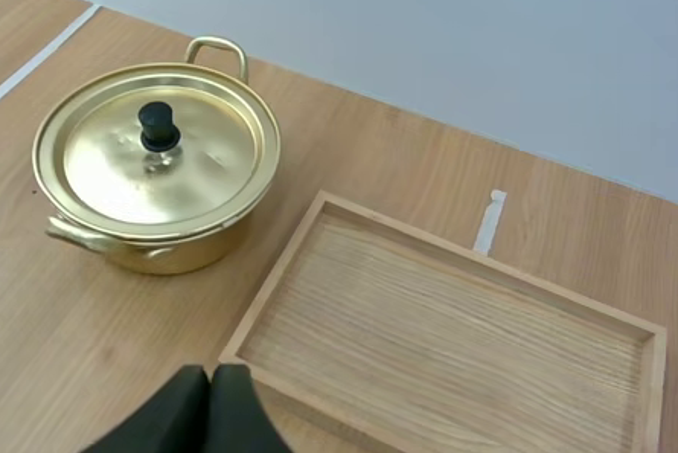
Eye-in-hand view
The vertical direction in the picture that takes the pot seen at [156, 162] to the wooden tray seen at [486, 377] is down.
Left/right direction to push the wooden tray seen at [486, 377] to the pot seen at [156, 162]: left.
